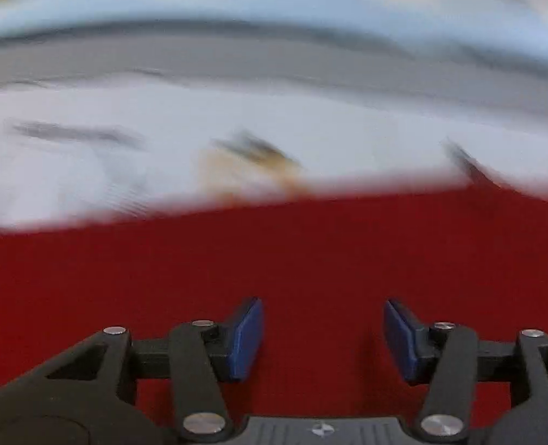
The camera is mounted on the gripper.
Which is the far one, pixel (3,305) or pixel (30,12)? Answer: Pixel (30,12).
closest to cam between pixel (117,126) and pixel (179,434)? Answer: Pixel (179,434).
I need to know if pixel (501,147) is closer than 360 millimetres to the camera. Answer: Yes.
